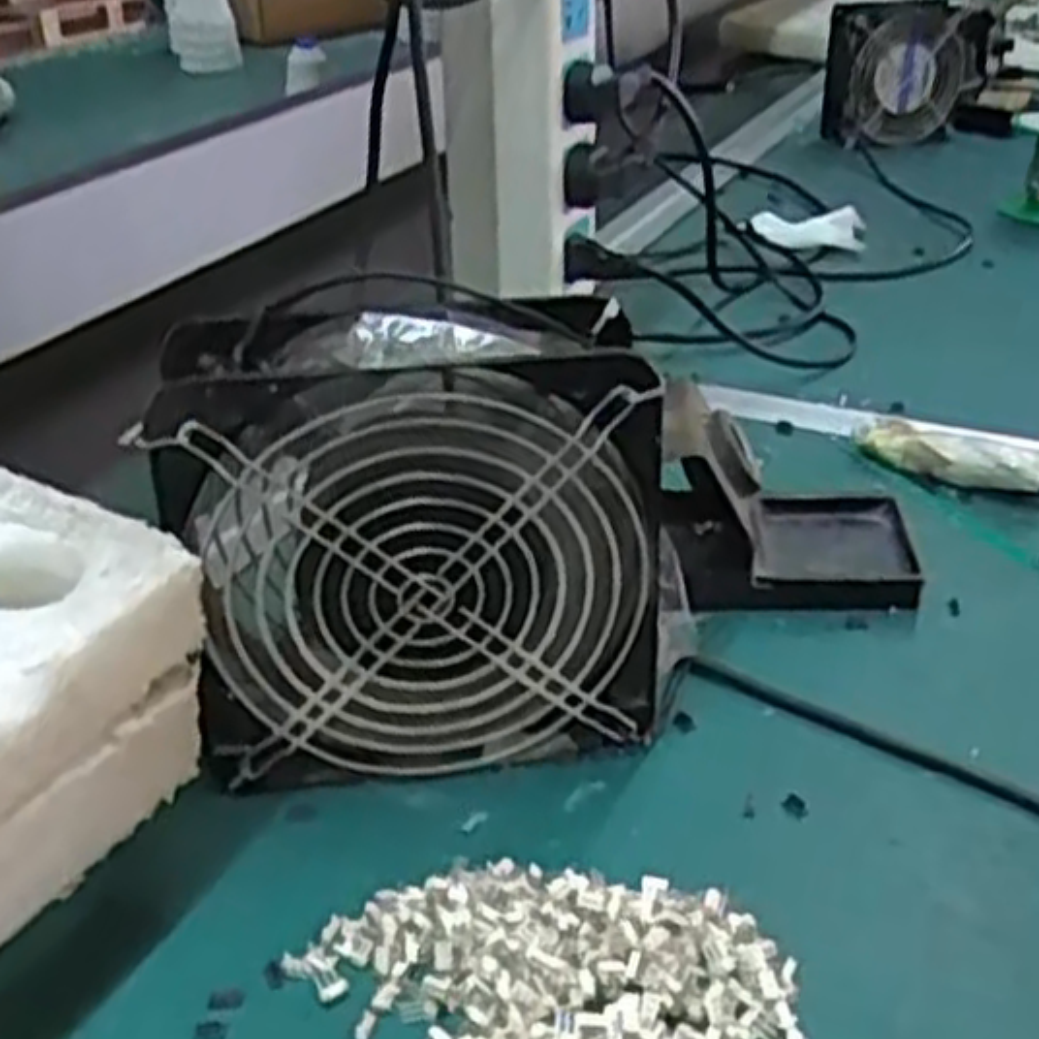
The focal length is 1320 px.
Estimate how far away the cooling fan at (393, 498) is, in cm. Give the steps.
Opposite edges: (123, 439), (660, 439)
Physical size ≈ 17.5 cm
Apparent size = 660 − 123 = 537 px
Depth = focal length × physical size / apparent size = 1320 × 17.5 / 537 = 43.0 cm
